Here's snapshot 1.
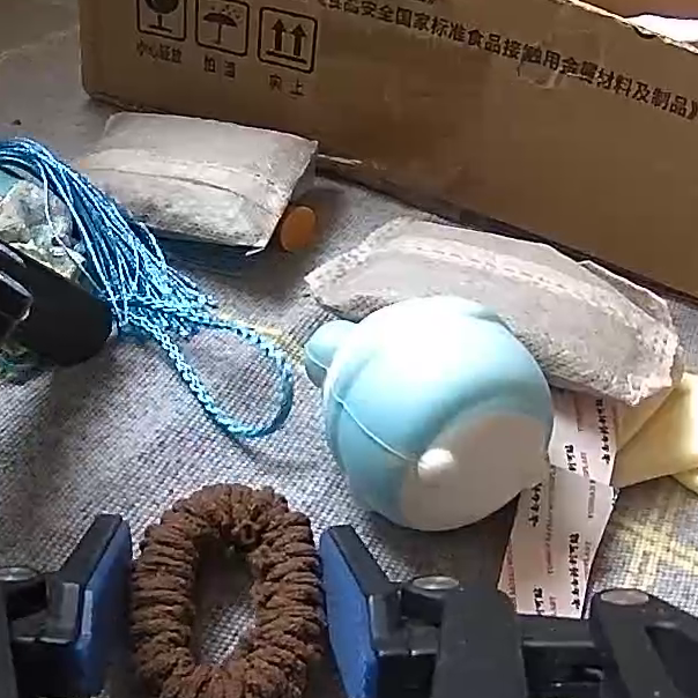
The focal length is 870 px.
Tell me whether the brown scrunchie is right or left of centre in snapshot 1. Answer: left
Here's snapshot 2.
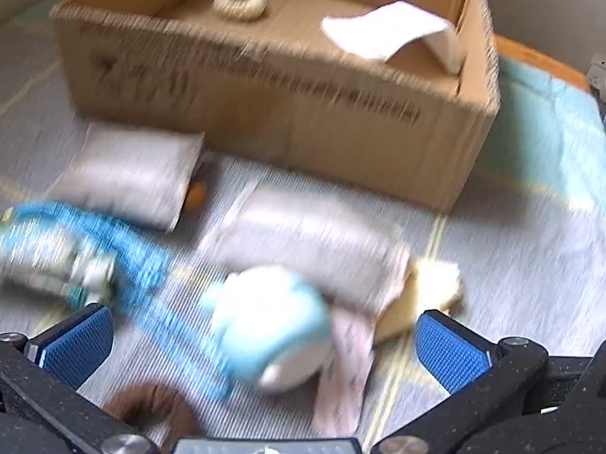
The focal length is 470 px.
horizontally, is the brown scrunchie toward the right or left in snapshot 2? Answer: left
